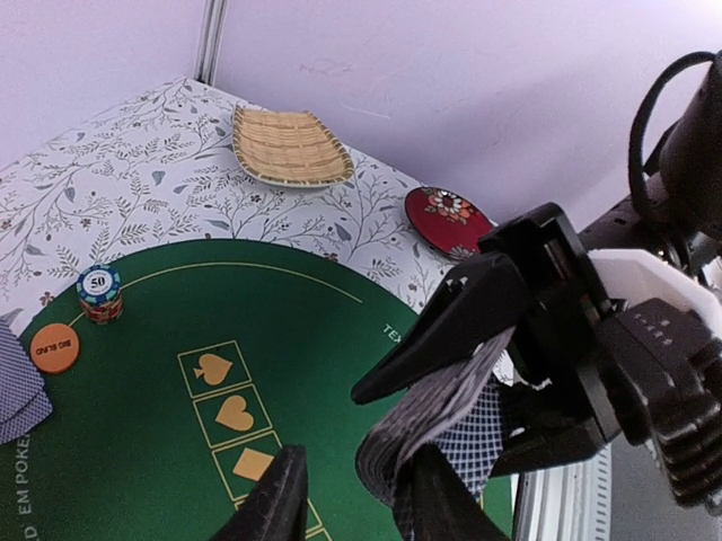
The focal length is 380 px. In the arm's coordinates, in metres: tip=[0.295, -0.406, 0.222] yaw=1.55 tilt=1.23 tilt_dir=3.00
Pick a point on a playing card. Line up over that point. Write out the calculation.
Playing card: pixel (38, 408)
Going straight down, the gripper lands at: (266, 522)
Gap right in the picture ≈ -0.198 m
Gap up in the picture ≈ 0.042 m
Picture right, in the arm's axes = (cos(yaw), sin(yaw)) = (cos(1.55), sin(1.55)) = (0.021, 1.000)
Picture up, in the arm's axes = (-sin(yaw), cos(yaw)) = (-1.000, 0.021)
Move = gap right × picture right + gap up × picture up = -0.198 × (0.021, 1.000) + 0.042 × (-1.000, 0.021) = (-0.046, -0.197) m
Target = tip + move = (0.295, -0.406) + (-0.046, -0.197) = (0.249, -0.603) m
Length of the move = √((-0.046)² + (-0.197)²) = 0.202 m
Lined up already (within 0.02 m)? 0.202 ≥ 0.02, so no
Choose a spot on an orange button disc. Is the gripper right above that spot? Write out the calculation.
Orange button disc: pixel (56, 344)
Going straight down, the gripper lands at: (266, 522)
Gap right in the picture ≈ -0.206 m
Gap up in the picture ≈ 0.103 m
Picture right, in the arm's axes = (cos(yaw), sin(yaw)) = (cos(1.55), sin(1.55)) = (0.021, 1.000)
Picture up, in the arm's axes = (-sin(yaw), cos(yaw)) = (-1.000, 0.021)
Move = gap right × picture right + gap up × picture up = -0.206 × (0.021, 1.000) + 0.103 × (-1.000, 0.021) = (-0.107, -0.204) m
Target = tip + move = (0.295, -0.406) + (-0.107, -0.204) = (0.188, -0.610) m
Length of the move = √((-0.107)² + (-0.204)²) = 0.230 m
Lined up (within 0.02 m)? 0.230 ≥ 0.02, so no
